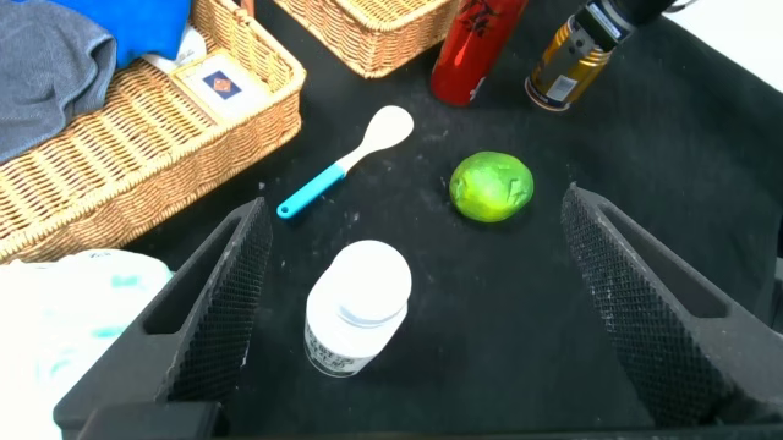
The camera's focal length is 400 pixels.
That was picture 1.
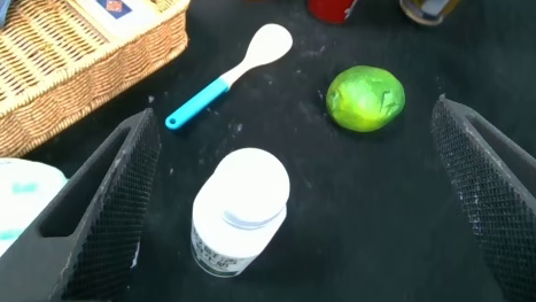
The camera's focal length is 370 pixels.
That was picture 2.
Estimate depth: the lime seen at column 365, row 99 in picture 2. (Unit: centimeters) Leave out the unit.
35.0

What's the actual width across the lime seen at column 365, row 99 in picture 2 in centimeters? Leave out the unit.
7.6

